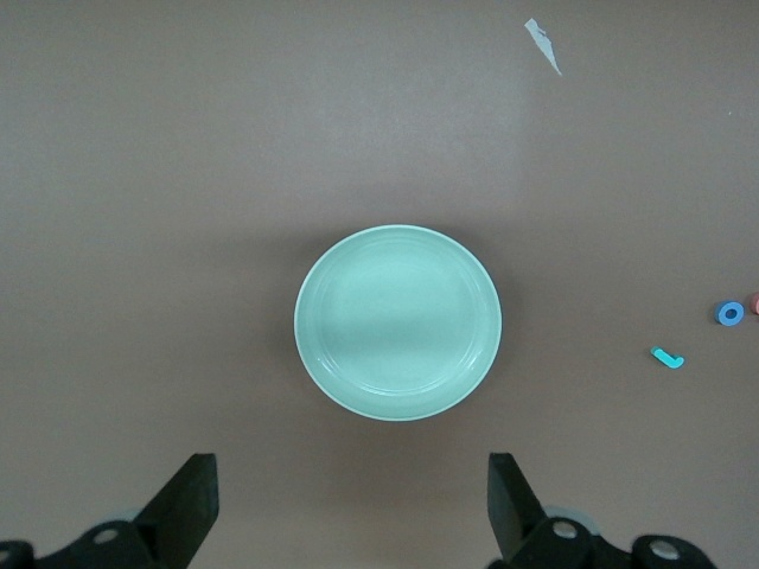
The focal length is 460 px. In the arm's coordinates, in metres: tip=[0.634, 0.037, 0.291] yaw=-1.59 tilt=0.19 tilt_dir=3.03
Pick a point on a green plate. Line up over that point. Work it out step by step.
Green plate: pixel (399, 308)
Where the gripper would land: (377, 270)
Offset right in the image ≈ 0.021 m
Offset up in the image ≈ -0.040 m
Image right, in the arm's axes = (cos(yaw), sin(yaw)) = (cos(-1.59), sin(-1.59)) = (-0.019, -1.000)
Image up, in the arm's axes = (-sin(yaw), cos(yaw)) = (1.000, -0.019)
Move = offset right × image right + offset up × image up = 0.021 × (-0.019, -1.000) + (-0.040) × (1.000, -0.019) = (-0.040, -0.020) m
Goal = tip + move = (0.634, 0.037) + (-0.040, -0.020) = (0.594, 0.017) m
Length of the move = √((-0.040)² + (-0.020)²) = 0.045 m
Lined up before the move (within 0.02 m)? 0.045 ≥ 0.02, so no
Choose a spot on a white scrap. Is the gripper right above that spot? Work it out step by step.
White scrap: pixel (539, 34)
Where the gripper would land: (377, 270)
Offset right in the image ≈ 0.145 m
Offset up in the image ≈ 0.207 m
Image right, in the arm's axes = (cos(yaw), sin(yaw)) = (cos(-1.59), sin(-1.59)) = (-0.019, -1.000)
Image up, in the arm's axes = (-sin(yaw), cos(yaw)) = (1.000, -0.019)
Move = offset right × image right + offset up × image up = 0.145 × (-0.019, -1.000) + 0.207 × (1.000, -0.019) = (0.204, -0.149) m
Goal = tip + move = (0.634, 0.037) + (0.204, -0.149) = (0.838, -0.112) m
Length of the move = √(0.204² + (-0.149)²) = 0.253 m
Lined up (within 0.02 m)? 0.253 ≥ 0.02, so no
